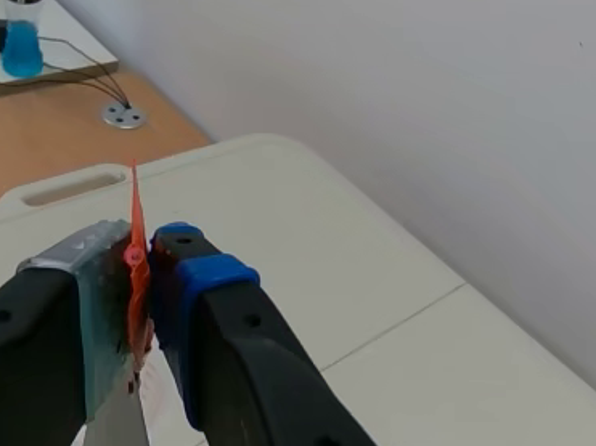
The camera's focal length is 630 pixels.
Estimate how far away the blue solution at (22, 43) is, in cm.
104.6
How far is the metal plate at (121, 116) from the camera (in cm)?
104.5
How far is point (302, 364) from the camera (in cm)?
7.9
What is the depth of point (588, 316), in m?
0.656
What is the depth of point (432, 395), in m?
0.503
